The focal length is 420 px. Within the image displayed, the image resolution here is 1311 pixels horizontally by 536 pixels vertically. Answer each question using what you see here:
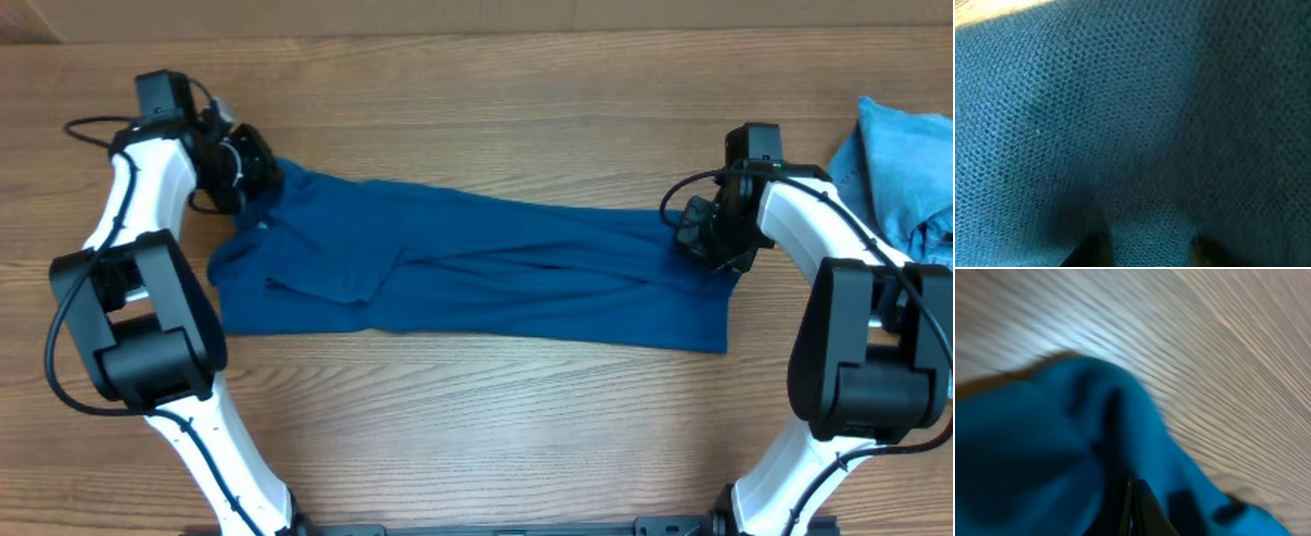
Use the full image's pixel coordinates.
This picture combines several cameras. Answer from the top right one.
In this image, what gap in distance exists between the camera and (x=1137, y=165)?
8.5 cm

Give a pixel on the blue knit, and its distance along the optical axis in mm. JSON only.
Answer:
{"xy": [1231, 92], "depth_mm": 74}

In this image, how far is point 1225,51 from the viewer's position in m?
0.07

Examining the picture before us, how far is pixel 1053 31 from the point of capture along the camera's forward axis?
7.8 centimetres

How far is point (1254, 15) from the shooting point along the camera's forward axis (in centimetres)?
6.8

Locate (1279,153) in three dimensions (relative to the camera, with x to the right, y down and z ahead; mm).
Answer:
(27, 4, 76)

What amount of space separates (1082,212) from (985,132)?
0.03 m

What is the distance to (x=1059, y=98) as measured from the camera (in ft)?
0.26

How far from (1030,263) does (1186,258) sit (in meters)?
0.04

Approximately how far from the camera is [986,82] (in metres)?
0.08

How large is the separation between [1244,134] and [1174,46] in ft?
0.07

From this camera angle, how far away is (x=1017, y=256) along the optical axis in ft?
0.31

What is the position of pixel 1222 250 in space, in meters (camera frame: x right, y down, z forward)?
(0.018, 0.023, 0.084)

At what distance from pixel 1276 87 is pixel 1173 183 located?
0.03 metres

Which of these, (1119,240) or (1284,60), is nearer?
(1284,60)

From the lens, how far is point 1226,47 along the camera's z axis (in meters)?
0.07

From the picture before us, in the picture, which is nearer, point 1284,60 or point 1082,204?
point 1284,60
